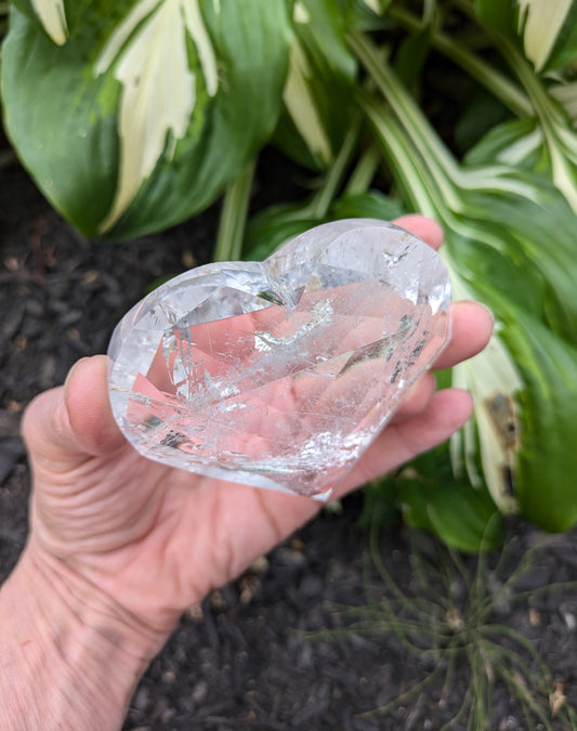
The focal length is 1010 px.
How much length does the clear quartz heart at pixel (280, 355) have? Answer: Probably 10.0cm.
